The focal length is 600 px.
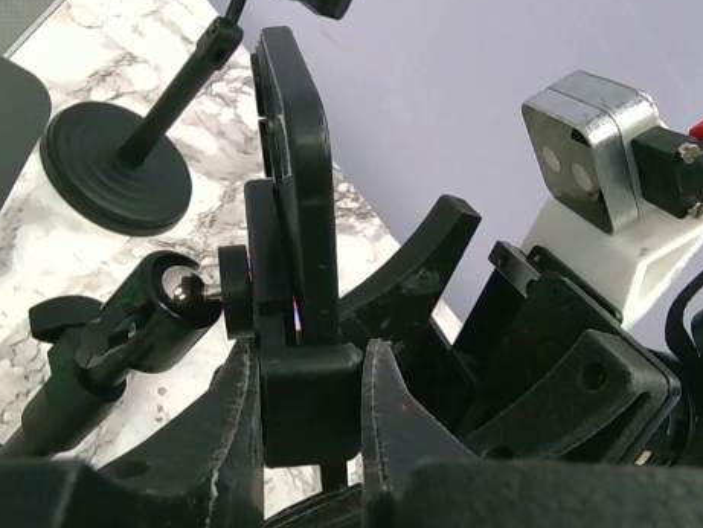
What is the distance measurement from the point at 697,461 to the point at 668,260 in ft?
0.310

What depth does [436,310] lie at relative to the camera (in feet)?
2.226

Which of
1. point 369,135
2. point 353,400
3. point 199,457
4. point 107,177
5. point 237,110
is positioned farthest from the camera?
point 369,135

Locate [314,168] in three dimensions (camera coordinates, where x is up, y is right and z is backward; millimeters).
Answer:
(18, -7, -114)

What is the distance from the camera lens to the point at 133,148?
0.427 meters

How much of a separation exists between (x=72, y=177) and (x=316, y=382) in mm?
346

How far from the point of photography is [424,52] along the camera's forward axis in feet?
2.068

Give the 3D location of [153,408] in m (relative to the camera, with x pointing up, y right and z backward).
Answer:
(-0.090, -0.124, -0.370)

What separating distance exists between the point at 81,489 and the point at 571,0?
2.054 ft

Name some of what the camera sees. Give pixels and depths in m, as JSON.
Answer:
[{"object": "phone", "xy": [293, 164], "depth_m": 0.113}]

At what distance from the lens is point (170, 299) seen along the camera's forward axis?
172 mm

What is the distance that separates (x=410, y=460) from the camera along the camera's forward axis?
7.6 cm

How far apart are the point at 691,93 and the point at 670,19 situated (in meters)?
0.069

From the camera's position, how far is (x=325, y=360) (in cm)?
12.2

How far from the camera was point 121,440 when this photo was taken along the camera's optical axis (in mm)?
344

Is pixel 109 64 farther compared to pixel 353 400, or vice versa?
pixel 109 64

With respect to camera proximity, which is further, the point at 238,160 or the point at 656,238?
the point at 238,160

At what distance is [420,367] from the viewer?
0.245 m
